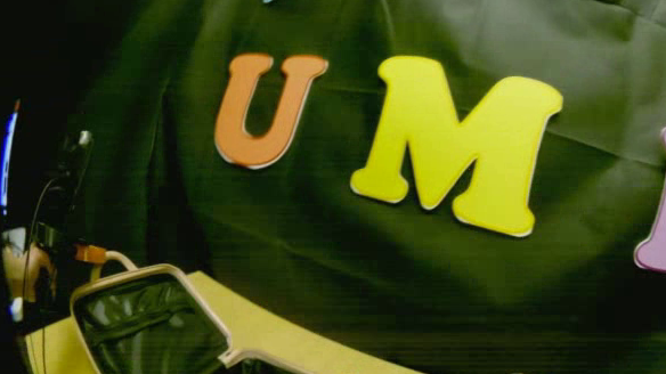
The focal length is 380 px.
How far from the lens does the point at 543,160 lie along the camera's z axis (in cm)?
66.0

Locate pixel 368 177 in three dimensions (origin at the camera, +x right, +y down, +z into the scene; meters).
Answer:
(0.078, -0.026, 0.821)

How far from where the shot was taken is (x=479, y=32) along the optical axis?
28.35 inches

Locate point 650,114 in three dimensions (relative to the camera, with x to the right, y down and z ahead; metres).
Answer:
(0.615, -0.207, 0.550)

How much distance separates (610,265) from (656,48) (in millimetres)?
562

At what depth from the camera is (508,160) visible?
27.07 inches

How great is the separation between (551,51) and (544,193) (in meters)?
0.35

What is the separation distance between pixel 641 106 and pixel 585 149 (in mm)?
173

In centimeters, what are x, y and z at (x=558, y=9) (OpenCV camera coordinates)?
(44.6, -47.5, 63.5)

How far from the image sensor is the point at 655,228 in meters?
0.54

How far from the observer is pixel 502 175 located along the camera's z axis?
0.69 m

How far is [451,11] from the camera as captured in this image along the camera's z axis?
74.6cm

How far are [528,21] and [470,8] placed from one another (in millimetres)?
133

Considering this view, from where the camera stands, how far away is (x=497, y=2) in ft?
2.29

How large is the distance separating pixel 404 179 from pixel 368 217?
0.12m

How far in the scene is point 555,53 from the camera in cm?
64.4

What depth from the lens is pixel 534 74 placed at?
2.192ft

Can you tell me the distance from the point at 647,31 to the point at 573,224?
53.9 centimetres
